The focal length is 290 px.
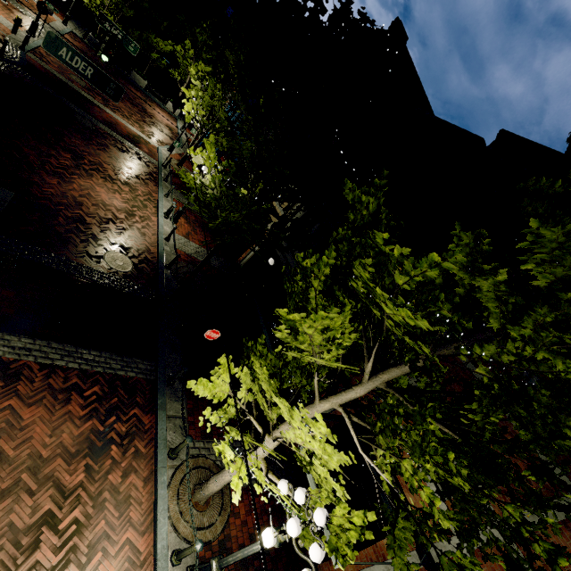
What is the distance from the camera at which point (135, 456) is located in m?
6.76

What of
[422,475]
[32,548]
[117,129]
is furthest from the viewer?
[117,129]

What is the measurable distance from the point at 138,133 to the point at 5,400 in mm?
19800

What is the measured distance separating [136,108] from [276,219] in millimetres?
17243

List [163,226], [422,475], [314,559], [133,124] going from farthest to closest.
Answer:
[133,124]
[163,226]
[314,559]
[422,475]

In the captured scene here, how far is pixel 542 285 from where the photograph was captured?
2848 mm

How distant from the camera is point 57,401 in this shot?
6367 millimetres

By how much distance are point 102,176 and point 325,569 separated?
17.1 metres

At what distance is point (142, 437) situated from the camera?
7145mm

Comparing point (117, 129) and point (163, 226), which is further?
point (117, 129)

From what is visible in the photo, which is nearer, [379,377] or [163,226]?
[379,377]

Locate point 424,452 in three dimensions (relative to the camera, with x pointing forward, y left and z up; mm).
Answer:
(3525, -1713, -2066)

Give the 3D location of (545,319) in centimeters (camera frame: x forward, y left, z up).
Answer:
(294, -267, -35)

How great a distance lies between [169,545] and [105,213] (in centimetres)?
1136

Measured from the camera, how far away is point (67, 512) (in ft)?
17.5

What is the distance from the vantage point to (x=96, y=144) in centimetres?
1485

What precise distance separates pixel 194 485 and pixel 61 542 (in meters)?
2.72

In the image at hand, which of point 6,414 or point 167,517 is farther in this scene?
point 167,517

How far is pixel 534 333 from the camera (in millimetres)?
3061

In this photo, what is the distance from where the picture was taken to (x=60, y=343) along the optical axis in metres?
7.18

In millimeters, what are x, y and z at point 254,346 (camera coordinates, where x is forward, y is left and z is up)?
(6781, 731, -1452)

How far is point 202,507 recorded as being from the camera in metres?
6.94

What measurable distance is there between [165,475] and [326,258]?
21.5 ft
